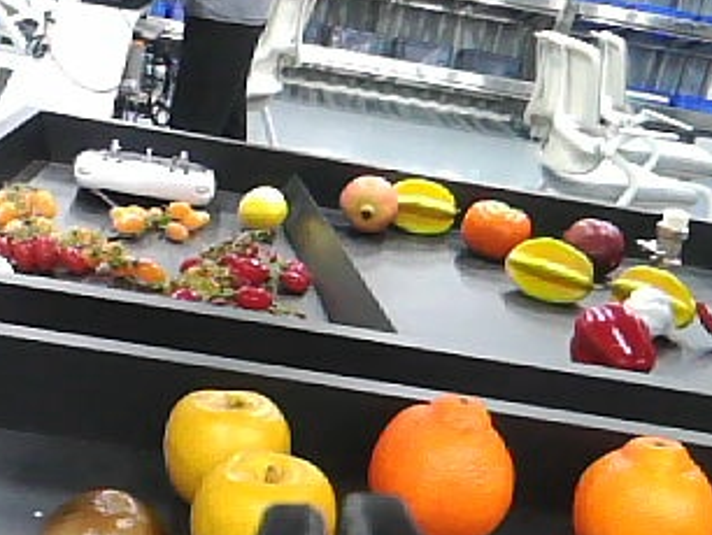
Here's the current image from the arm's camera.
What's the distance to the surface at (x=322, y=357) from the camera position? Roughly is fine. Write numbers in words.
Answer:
Ninety-three centimetres
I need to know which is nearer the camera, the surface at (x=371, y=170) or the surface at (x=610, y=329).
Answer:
The surface at (x=610, y=329)
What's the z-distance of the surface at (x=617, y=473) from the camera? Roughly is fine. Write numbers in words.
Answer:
Seventy-six centimetres
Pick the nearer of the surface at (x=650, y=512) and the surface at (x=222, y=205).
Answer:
The surface at (x=650, y=512)
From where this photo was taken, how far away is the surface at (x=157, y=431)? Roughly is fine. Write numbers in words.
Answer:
Eighty-three centimetres
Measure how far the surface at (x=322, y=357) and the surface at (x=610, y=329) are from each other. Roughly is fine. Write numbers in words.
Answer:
Thirty-four centimetres
